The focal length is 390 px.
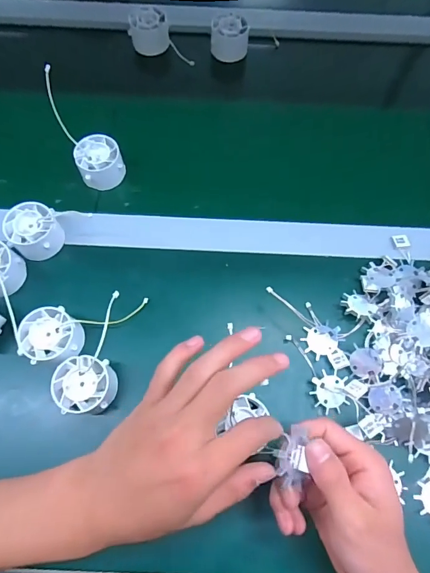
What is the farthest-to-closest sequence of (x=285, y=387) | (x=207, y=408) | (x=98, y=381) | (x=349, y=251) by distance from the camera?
(x=349, y=251) → (x=285, y=387) → (x=98, y=381) → (x=207, y=408)

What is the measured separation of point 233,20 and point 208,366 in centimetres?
47.8

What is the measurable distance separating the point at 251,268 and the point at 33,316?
0.723 feet

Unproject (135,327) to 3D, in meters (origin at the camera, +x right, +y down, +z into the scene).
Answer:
(-0.080, 0.041, 0.391)

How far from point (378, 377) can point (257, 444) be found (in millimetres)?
174

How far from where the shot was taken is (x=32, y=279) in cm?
40.5

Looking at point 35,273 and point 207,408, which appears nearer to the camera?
point 207,408

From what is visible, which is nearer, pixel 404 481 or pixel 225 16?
pixel 404 481

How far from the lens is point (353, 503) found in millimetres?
253

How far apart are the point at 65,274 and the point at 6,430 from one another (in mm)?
160

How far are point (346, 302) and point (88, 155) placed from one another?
321 millimetres

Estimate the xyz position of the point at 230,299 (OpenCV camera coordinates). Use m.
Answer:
(0.016, 0.014, 0.412)

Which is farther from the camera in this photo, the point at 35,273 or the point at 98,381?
the point at 35,273

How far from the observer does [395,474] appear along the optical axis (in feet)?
1.141

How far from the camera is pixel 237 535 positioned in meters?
0.327

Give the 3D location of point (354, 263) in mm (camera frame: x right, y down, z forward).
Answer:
(149, -25, 418)

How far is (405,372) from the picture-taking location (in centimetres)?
35.7

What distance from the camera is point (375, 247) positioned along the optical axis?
0.428 m

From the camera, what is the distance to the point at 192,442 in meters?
0.232

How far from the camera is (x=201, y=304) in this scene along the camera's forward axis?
1.344 feet

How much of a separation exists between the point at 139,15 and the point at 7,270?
37.6cm

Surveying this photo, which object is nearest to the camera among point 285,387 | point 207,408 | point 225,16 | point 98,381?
point 207,408

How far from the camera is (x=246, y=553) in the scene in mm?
322
